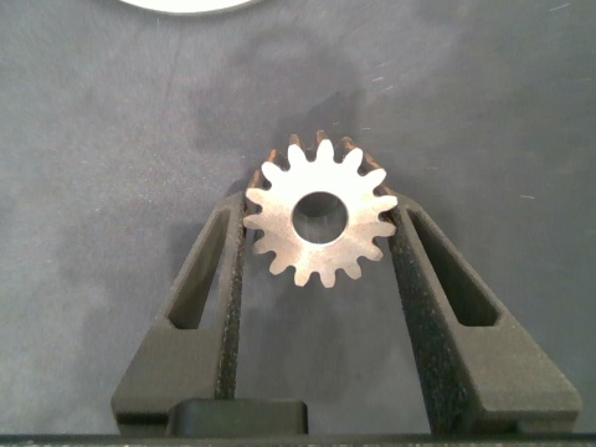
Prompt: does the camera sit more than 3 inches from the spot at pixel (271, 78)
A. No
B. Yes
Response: B

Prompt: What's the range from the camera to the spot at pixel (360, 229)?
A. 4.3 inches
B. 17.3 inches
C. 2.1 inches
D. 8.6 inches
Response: A

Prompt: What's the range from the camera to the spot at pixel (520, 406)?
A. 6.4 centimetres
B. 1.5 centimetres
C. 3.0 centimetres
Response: A

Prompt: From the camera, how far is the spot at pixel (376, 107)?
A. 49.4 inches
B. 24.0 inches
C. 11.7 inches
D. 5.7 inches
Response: D

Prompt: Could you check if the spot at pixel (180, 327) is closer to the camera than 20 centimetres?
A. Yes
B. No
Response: A

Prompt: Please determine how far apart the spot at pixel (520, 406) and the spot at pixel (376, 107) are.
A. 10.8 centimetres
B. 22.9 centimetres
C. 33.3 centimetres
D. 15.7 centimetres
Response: A

